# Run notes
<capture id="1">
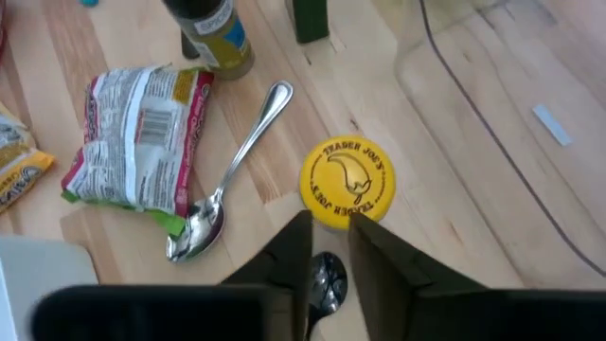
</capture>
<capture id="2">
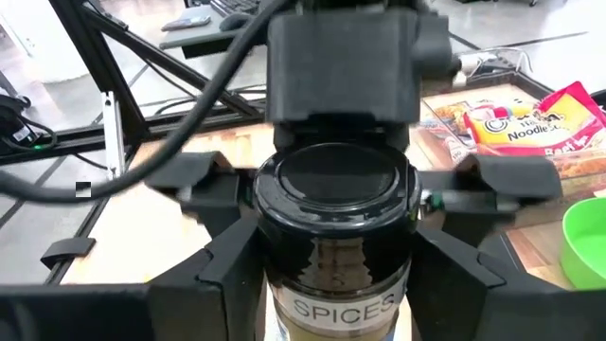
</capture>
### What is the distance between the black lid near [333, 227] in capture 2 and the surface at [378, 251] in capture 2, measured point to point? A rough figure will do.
13 millimeters

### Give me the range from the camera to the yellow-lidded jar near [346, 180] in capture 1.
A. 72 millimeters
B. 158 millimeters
B

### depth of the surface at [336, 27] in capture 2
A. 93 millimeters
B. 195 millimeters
A

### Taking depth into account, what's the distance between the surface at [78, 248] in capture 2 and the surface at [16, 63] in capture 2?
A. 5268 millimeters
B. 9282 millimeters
A

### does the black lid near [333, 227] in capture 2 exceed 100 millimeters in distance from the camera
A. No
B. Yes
A

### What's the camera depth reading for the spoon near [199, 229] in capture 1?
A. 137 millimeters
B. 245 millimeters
B

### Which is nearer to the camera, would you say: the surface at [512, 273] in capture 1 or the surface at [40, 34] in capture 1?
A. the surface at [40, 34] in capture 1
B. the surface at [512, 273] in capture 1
B

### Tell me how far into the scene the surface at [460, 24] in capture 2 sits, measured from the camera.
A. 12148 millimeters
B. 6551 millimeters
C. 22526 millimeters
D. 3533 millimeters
D

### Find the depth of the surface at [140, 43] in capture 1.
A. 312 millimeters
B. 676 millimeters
A

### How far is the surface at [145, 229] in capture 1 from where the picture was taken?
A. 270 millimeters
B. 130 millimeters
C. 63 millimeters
A

